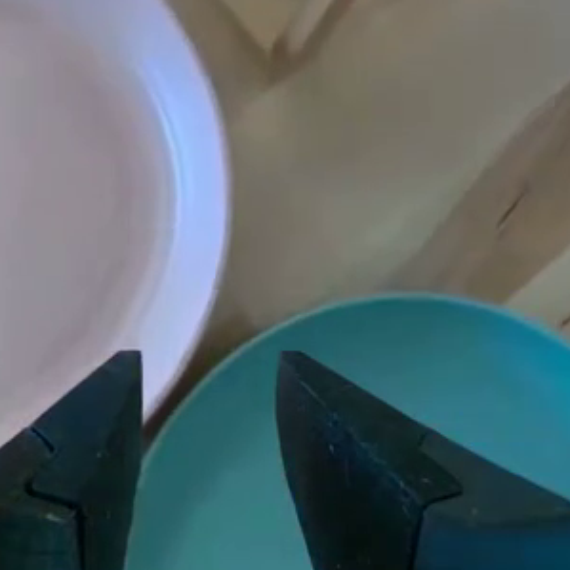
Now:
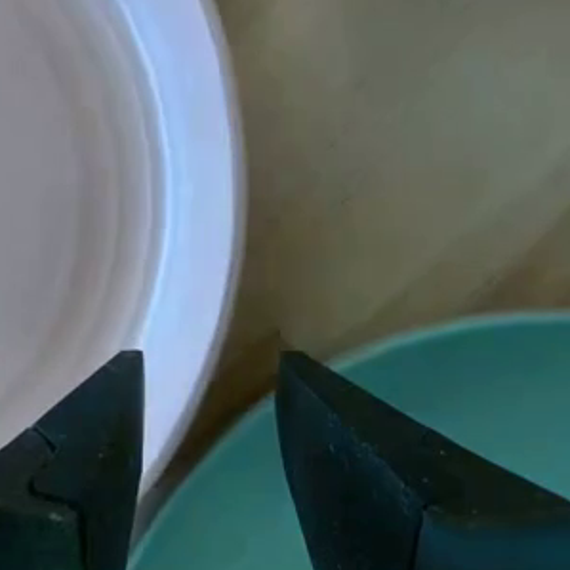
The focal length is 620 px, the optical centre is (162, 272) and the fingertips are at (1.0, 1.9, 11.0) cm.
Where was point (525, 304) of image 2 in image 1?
[409, 287]
